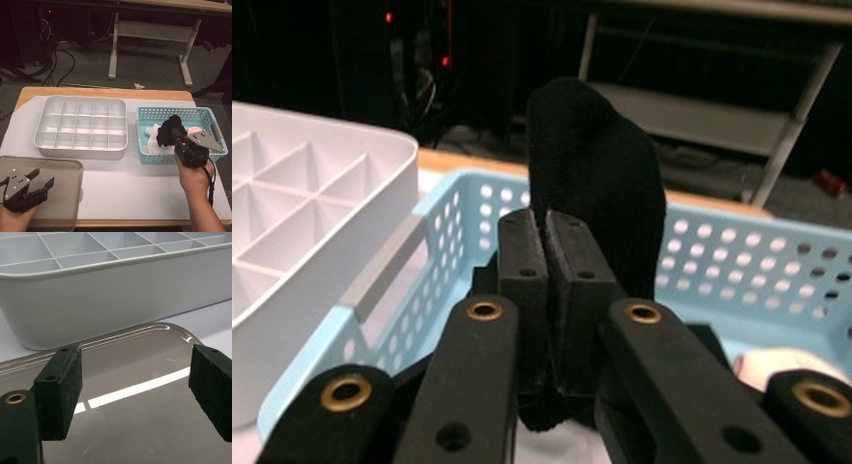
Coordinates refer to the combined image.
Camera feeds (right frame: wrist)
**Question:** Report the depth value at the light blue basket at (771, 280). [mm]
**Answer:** 295

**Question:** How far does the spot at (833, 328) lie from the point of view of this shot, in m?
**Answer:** 0.303

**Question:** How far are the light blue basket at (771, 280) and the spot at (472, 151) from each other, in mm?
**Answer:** 1689

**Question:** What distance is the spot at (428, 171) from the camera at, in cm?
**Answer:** 47.7

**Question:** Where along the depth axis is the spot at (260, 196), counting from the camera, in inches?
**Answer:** 12.1

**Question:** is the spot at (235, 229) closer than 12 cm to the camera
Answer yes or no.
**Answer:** No.

